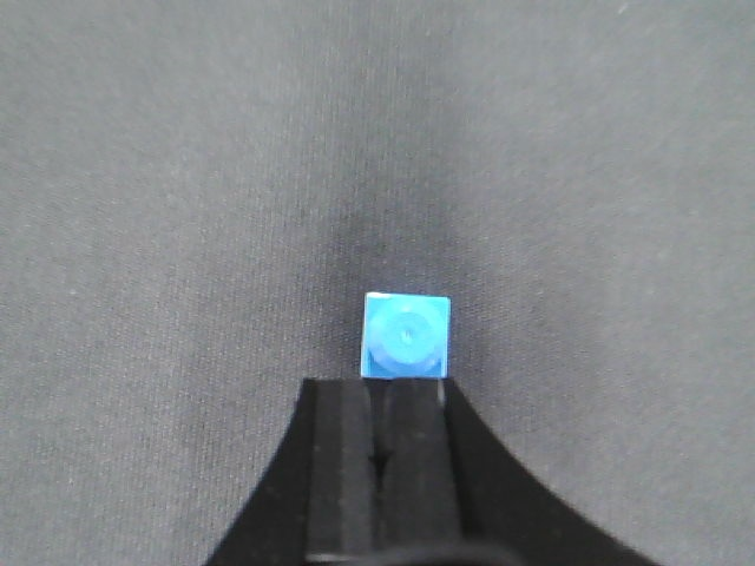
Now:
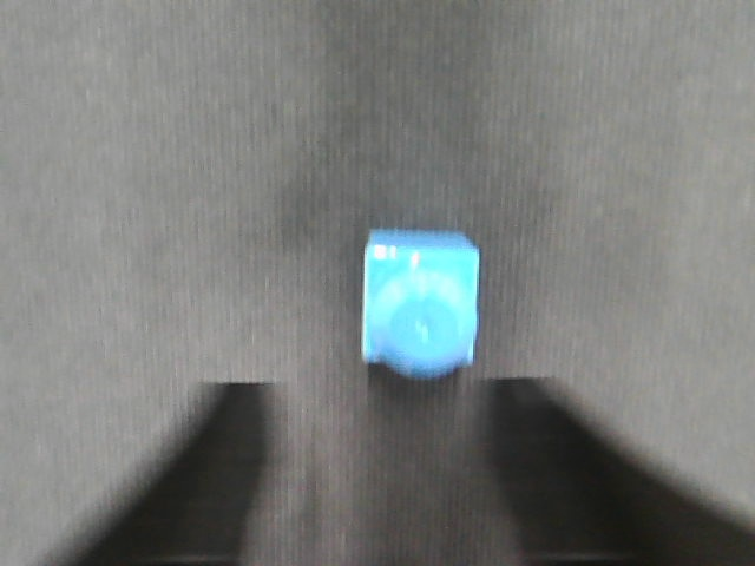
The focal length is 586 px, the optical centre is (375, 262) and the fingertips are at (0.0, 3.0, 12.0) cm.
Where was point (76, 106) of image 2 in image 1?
[158, 204]
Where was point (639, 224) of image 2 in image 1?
[572, 303]
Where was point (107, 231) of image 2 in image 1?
[165, 293]
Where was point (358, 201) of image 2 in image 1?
[360, 279]
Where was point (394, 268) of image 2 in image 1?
[386, 300]
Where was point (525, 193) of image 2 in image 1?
[485, 278]
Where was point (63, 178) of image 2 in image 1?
[137, 254]
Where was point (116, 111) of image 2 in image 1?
[187, 209]
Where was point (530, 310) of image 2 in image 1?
[493, 368]
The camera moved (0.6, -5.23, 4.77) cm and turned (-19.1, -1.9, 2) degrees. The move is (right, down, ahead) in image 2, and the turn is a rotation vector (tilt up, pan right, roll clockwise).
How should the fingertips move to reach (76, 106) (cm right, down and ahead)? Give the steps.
Match in image 1: (158, 204)
Lens distortion: small
With the camera's turn undone = (158, 204) rotated by (19.1, 1.9, -2) degrees = (155, 2)
Parallax in y = 2 - 106 = -104 px
Pixels from centre = 2 - 262 = -260 px
Depth = (focal length * move down - pixels from centre * move ahead) / parallax = (586 * (-5.23) - (-260) * 4.77) / (-104) = (-3064.78 - (-1240.2)) / (-104) = -1824.58 / (-104) = 17.5 cm
Right of the camera = (x - centre x) * depth / focal length = (76 - 375) * 17.5 / 586 = -8.9 cm
Down from the camera = (y - centre y) * depth / focal length = (106 - 262) * 17.5 / 586 = -4.7 cm
From the fingertips = (right, down, depth) - fingertips = (-8.9, -4.7, 17.5) - (0.0, 3.0, 12.0) = (-8.9, -7.7, 5.5) cm
Would closing now pinch that exact spot? no
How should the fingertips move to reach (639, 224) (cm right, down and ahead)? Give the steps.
Match in image 1: (572, 303)
Lens distortion: small
With the camera's turn undone = (572, 303) rotated by (19.1, 1.9, -2) degrees = (599, 95)
Parallax in y = 95 - 224 = -129 px
Pixels from centre = 95 - 262 = -167 px
Depth = (focal length * move down - pixels from centre * move ahead) / parallax = (586 * (-5.23) - (-167) * 4.77) / (-129) = (-3064.78 - (-796.59)) / (-129) = -2268.19 / (-129) = 17.6 cm
Right of the camera = (x - centre x) * depth / focal length = (639 - 375) * 17.6 / 586 = 7.9 cm
Down from the camera = (y - centre y) * depth / focal length = (224 - 262) * 17.6 / 586 = -1.1 cm
From the fingertips = (right, down, depth) - fingertips = (7.9, -1.1, 17.6) - (0.0, 3.0, 12.0) = (7.9, -4.1, 5.6) cm
Would closing now pinch that exact spot? no
